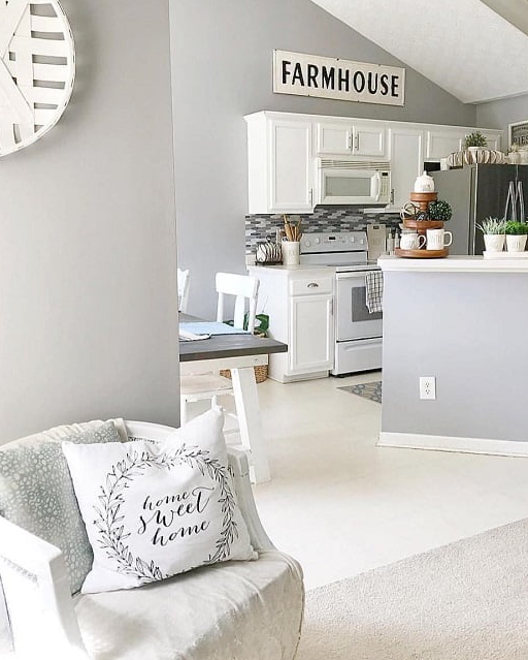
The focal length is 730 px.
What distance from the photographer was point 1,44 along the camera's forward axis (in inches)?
73.2

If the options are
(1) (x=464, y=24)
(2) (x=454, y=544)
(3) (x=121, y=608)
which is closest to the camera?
(3) (x=121, y=608)

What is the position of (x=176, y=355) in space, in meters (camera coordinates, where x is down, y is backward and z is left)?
(0.08, -2.28, 0.27)

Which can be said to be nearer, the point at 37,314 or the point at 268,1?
the point at 37,314

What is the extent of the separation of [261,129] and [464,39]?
5.97ft

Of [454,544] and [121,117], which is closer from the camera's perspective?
[121,117]

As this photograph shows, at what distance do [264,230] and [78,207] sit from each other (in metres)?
4.16

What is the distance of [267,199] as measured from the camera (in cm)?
581

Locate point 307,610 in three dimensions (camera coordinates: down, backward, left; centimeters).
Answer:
(92, -238, -14)

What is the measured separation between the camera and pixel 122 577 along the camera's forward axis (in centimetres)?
161

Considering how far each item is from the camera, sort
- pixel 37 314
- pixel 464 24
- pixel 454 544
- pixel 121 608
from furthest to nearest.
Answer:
pixel 464 24
pixel 454 544
pixel 37 314
pixel 121 608

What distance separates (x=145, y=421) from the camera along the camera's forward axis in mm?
2229

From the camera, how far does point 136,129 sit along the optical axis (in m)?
2.12

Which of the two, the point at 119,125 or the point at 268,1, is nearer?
the point at 119,125

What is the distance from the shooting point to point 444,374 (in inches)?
160

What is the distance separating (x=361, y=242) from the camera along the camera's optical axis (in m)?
6.62

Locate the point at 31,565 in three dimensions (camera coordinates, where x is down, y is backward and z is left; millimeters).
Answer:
(435, -1344, 430)

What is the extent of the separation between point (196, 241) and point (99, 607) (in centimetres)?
449

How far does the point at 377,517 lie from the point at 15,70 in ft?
7.36

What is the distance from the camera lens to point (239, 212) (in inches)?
237

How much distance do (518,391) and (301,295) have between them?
2.10 m

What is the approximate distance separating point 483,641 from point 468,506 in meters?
1.10

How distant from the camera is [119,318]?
2161mm
